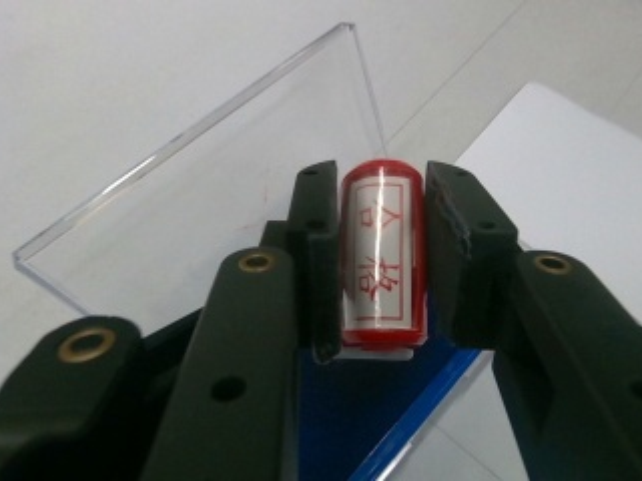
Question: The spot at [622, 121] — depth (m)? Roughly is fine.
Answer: 0.25 m

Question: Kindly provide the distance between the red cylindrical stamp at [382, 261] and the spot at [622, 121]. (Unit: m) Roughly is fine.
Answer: 0.24 m

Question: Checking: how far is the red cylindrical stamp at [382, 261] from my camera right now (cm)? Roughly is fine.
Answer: 10 cm

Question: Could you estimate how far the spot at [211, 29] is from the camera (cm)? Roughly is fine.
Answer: 30 cm

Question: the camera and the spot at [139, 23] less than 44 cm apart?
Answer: Yes

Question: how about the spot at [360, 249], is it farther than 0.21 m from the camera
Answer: No

